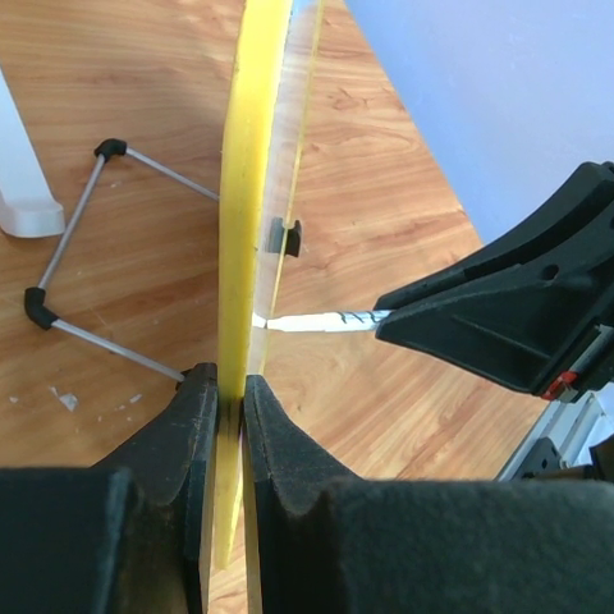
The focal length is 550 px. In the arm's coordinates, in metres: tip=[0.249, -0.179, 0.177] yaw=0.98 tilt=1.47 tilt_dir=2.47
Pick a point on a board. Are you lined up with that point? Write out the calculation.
Board: pixel (247, 246)
Going straight down, the gripper lands at: (33, 500)
Offset right in the image ≈ -0.034 m, after correcting for the viewing angle (in raw pixels, the point is right of the landing spot)
Offset up in the image ≈ -0.006 m, after correcting for the viewing angle (in raw pixels, the point is above the landing spot)
Image right, in the arm's axes = (cos(yaw), sin(yaw)) = (cos(0.98), sin(0.98)) = (0.557, 0.830)
Image up, in the arm's axes = (-sin(yaw), cos(yaw)) = (-0.830, 0.557)
Move = offset right × image right + offset up × image up = -0.034 × (0.557, 0.830) + (-0.006) × (-0.830, 0.557) = (-0.014, -0.032) m
Target = tip + move = (0.249, -0.179) + (-0.014, -0.032) = (0.235, -0.211) m
Length of the move = √((-0.014)² + (-0.032)²) = 0.035 m
Lined up (within 0.02 m)? 0.035 ≥ 0.02, so no
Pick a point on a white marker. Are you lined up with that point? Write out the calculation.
White marker: pixel (337, 320)
Going straight down, the gripper lands at: (33, 500)
Offset right in the image ≈ 0.099 m
Offset up in the image ≈ 0.082 m
Image right, in the arm's axes = (cos(yaw), sin(yaw)) = (cos(0.98), sin(0.98)) = (0.557, 0.830)
Image up, in the arm's axes = (-sin(yaw), cos(yaw)) = (-0.830, 0.557)
Move = offset right × image right + offset up × image up = 0.099 × (0.557, 0.830) + 0.082 × (-0.830, 0.557) = (-0.013, 0.128) m
Target = tip + move = (0.249, -0.179) + (-0.013, 0.128) = (0.236, -0.051) m
Length of the move = √((-0.013)² + 0.128²) = 0.129 m
Lined up (within 0.02 m)? 0.129 ≥ 0.02, so no
